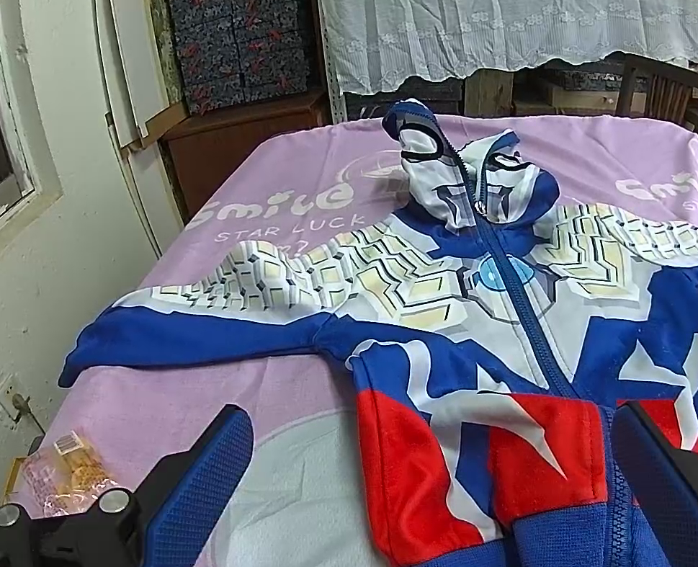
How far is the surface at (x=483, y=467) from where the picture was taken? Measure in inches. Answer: 8.7 in.
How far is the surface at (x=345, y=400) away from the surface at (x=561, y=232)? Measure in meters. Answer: 0.280 m.
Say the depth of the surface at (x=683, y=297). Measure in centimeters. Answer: 29.3 cm.
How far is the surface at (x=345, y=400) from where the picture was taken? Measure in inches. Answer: 11.9 in.
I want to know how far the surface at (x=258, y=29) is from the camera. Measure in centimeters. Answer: 132.4 cm.
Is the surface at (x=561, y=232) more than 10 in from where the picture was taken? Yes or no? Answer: Yes.
